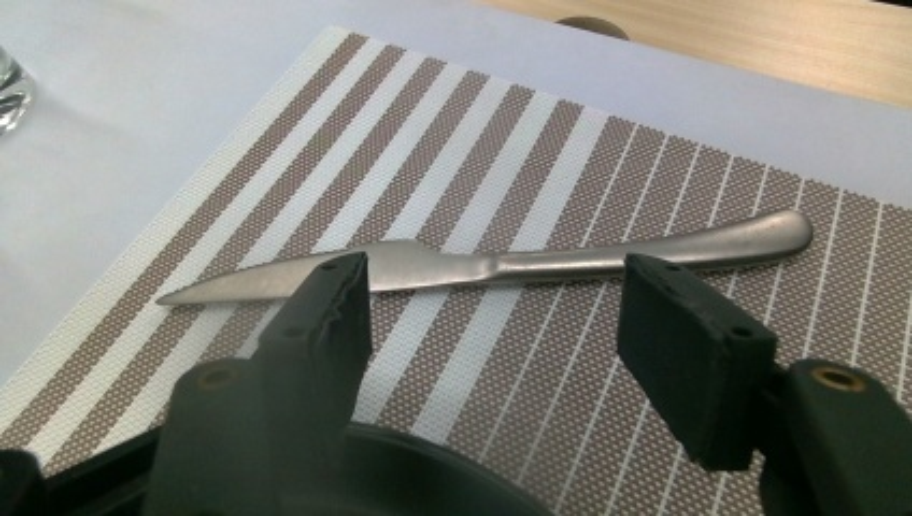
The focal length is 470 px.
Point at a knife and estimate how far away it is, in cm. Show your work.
Position in the image: (506, 261)
Edge pixels: (208, 280), (810, 235)
Apparent size = √((810 − 208)² + (280 − 235)²) = 604 px
True size ≈ 21.7 cm
Distance from the camera = focal length × true size ÷ apparent size = 470 × 21.7 ÷ 604 = 16.9 cm
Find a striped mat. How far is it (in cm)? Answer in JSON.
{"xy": [601, 355], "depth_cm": 15.2}
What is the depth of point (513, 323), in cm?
15.9
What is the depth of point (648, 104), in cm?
19.7
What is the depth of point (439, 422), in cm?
14.7
